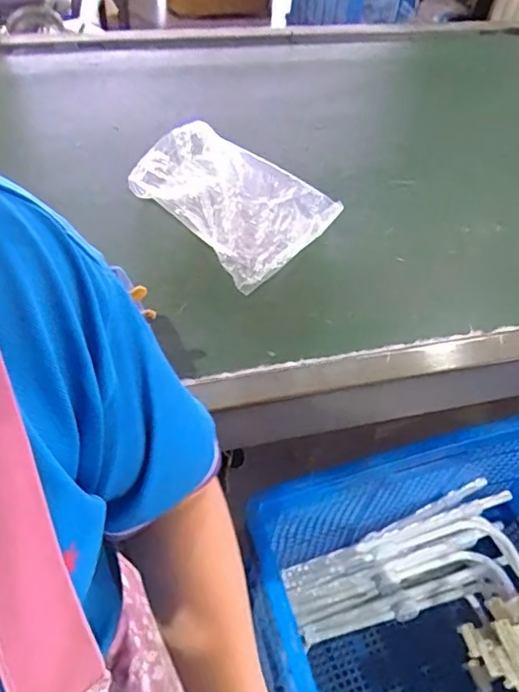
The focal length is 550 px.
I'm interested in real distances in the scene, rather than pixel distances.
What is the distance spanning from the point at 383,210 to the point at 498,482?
0.62 meters

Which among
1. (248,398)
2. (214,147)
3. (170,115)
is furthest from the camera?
(170,115)

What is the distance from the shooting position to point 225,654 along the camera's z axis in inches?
14.09

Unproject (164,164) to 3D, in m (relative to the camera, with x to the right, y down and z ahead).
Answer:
(-0.158, -0.299, 0.909)

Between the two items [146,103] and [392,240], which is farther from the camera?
[146,103]

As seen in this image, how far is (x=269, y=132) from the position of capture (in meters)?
1.15

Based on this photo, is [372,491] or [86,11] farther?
[86,11]

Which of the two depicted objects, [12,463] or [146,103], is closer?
[12,463]

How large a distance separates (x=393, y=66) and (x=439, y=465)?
3.006 feet

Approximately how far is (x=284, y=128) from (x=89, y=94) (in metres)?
0.42

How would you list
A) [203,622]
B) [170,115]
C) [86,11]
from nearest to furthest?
[203,622], [170,115], [86,11]

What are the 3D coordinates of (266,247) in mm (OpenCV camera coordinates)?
(12, -153, 856)

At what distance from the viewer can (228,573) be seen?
0.38 meters

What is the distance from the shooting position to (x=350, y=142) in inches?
45.02

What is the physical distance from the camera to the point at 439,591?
3.843 feet

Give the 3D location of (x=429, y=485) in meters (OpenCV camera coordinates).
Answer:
(0.328, 0.268, 1.061)

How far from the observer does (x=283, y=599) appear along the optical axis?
29.18 inches

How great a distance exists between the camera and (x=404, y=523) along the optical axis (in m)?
1.08

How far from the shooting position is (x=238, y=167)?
935mm

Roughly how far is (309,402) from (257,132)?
2.292ft

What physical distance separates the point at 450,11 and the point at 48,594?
95.71 inches

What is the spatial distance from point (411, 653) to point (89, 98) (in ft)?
4.62

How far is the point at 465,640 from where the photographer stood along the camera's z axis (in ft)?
4.03
